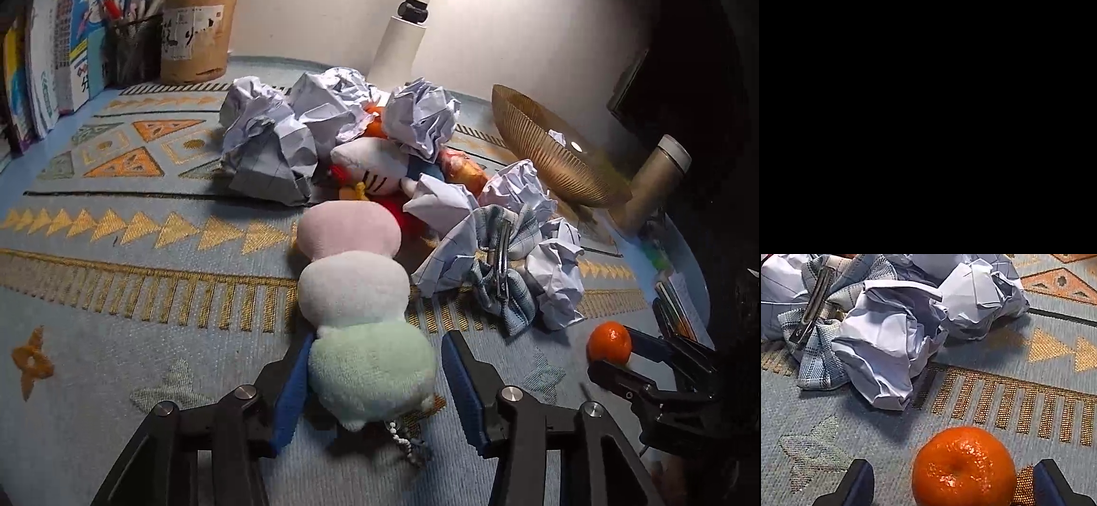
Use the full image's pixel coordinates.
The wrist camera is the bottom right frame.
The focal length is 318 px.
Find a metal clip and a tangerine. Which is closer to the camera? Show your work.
Metal clip: at (816, 307), depth ≈ 16.8 cm
Tangerine: at (962, 479), depth ≈ 10.0 cm
Comparison: 10.0 < 16.8
Closer to the camera: tangerine
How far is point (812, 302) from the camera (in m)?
0.169
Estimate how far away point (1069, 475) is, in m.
0.133
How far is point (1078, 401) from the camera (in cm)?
15.6
